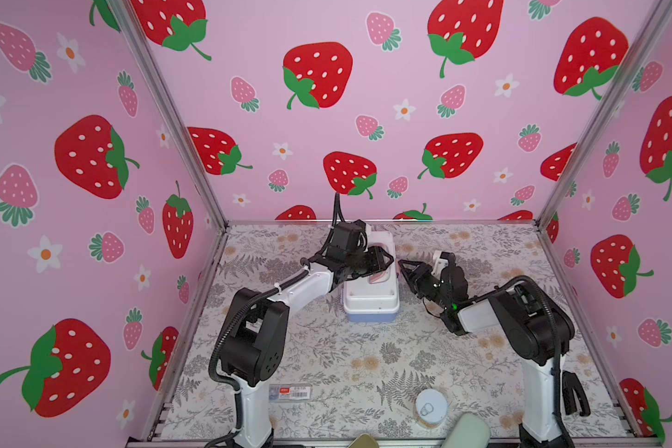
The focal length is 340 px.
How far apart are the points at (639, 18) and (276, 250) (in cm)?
115.5
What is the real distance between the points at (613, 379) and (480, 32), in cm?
97.5
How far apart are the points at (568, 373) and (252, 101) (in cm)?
111.2
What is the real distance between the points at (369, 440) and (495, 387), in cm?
35.3
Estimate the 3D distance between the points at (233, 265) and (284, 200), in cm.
28.2
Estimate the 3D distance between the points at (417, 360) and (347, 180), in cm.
62.2
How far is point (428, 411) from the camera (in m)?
0.776
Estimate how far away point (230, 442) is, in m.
0.645
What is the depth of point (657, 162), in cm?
78.5
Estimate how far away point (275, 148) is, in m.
1.048
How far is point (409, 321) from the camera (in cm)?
98.9
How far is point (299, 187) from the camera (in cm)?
116.3
